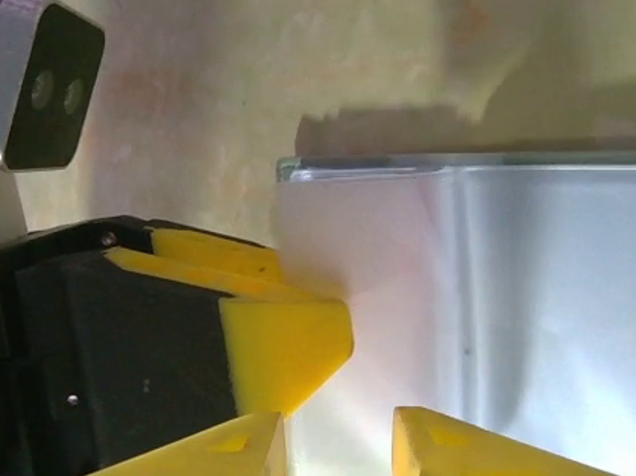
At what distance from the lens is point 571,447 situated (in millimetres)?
158

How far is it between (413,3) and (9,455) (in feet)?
0.55

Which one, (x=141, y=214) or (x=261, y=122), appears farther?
(x=141, y=214)

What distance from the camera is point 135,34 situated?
324 millimetres

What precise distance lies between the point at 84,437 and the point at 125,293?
37 millimetres

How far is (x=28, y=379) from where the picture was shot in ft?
0.45

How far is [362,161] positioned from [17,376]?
125mm

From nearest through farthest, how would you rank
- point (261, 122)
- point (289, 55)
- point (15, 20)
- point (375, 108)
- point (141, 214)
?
point (15, 20), point (375, 108), point (289, 55), point (261, 122), point (141, 214)

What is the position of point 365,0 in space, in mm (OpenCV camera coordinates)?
(16, -81, 198)

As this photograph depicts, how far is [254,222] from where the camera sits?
0.27 metres

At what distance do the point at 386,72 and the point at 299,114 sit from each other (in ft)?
0.16

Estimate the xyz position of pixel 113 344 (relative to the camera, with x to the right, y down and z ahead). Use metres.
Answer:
(-0.045, 0.023, 0.130)

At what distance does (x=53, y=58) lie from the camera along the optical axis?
13.9 centimetres

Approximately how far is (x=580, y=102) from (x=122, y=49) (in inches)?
10.78

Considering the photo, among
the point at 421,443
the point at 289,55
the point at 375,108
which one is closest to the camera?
the point at 421,443

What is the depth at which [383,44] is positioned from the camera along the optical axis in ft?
0.64

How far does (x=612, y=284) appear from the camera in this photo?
5.64 inches

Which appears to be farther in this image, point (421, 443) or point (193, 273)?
point (193, 273)

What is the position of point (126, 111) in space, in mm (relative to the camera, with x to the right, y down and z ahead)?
(-113, -75, 346)

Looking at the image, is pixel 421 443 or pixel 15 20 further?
pixel 15 20

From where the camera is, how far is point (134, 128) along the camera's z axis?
34.2cm

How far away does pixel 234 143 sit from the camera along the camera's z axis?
0.881ft

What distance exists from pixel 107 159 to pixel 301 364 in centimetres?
28.2
